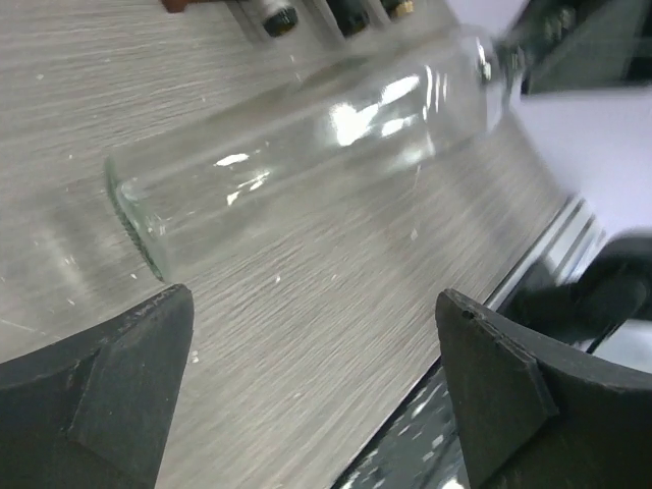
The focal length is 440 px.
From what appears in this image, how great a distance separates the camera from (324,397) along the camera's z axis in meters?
0.29

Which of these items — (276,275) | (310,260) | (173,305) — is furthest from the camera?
(310,260)

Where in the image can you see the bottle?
(296, 143)

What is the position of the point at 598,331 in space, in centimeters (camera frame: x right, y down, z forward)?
(23.9, 7.6, 38.5)

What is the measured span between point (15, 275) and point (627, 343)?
69.7 centimetres

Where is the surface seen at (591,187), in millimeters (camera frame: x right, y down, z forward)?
(397, -85, 660)

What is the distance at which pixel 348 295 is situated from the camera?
1.108ft

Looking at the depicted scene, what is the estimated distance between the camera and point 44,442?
0.233 ft

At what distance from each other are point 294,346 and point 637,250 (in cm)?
29.9

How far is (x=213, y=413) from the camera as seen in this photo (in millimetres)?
247

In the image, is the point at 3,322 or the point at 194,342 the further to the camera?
the point at 194,342

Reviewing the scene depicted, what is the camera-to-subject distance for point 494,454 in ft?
0.33

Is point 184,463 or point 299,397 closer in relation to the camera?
point 184,463

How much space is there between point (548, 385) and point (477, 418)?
39 millimetres

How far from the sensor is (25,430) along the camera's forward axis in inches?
2.62

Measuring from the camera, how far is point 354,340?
0.33 meters

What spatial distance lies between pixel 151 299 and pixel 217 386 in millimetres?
135

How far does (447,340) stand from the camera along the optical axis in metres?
0.14
